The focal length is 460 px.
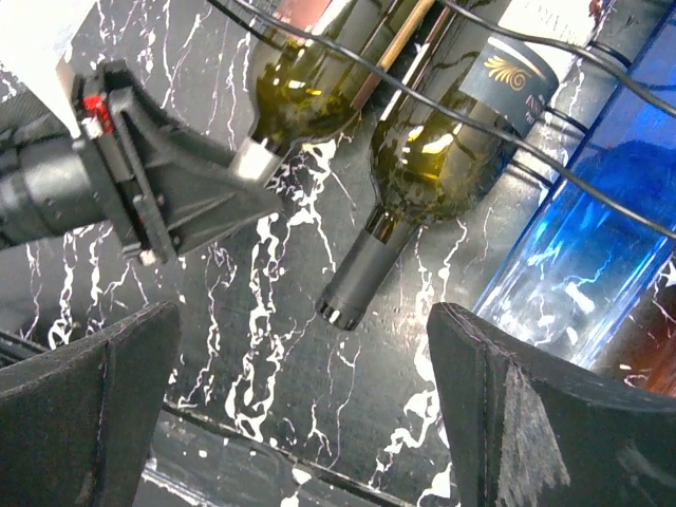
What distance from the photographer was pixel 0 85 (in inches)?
17.15

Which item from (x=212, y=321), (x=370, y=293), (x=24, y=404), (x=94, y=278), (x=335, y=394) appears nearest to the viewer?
(x=24, y=404)

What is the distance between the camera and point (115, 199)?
0.775 feet

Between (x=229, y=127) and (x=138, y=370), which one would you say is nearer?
(x=138, y=370)

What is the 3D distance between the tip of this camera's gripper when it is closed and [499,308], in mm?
134

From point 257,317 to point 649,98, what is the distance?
28.7 cm

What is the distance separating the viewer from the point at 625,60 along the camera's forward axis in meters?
0.268

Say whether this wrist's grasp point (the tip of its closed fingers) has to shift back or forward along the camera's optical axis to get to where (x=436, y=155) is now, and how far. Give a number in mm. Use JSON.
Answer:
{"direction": "forward", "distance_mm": 86}

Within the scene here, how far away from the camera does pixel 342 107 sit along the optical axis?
27.0 cm

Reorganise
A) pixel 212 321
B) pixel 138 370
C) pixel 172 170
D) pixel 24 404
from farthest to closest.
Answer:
pixel 212 321 > pixel 172 170 > pixel 138 370 > pixel 24 404

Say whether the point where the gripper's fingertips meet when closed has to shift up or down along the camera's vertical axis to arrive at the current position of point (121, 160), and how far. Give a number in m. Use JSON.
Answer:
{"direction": "up", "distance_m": 0.066}

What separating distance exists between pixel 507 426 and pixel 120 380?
0.086 m

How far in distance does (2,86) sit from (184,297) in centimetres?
28.2

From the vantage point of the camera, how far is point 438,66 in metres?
0.233

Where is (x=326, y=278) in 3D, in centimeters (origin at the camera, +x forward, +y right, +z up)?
(34.6, -0.9, -1.9)

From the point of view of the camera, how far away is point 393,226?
0.262 metres

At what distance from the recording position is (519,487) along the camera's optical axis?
0.278 feet

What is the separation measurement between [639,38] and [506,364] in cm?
27.2

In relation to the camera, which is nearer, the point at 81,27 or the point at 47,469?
the point at 47,469

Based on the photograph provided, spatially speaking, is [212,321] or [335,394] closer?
[335,394]

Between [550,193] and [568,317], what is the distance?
6.3 cm

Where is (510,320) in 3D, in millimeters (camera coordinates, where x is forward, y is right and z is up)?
(238, 89, -35)

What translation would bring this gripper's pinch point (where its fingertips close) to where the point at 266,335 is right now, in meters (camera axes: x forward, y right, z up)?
(0.218, -0.046, -0.047)

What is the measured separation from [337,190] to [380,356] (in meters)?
0.126

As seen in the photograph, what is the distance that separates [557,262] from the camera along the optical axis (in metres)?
0.229

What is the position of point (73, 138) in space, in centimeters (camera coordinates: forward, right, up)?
(21.6, -12.7, 5.5)

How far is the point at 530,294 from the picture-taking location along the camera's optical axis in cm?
23.5
